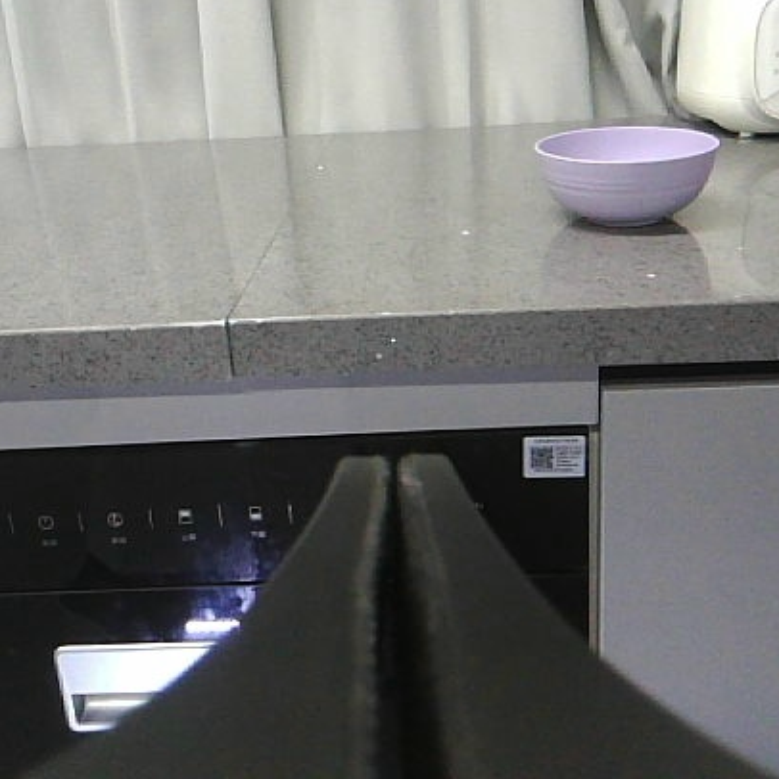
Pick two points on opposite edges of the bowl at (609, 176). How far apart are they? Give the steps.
True size ≈ 11.5 cm
Opposite edges: (543, 176), (707, 176)
Size in the image = 707 - 543 = 164 px
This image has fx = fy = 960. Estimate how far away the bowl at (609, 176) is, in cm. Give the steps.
Distance = focal length × true size / size in the image = 960 × 11.5 / 164 = 67.3 cm
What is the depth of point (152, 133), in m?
1.205
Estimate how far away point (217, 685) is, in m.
0.070
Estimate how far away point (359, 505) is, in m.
0.102
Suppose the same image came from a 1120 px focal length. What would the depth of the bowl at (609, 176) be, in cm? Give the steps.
Distance = focal length × true size / size in the image = 1120 × 11.5 / 164 = 78.5 cm
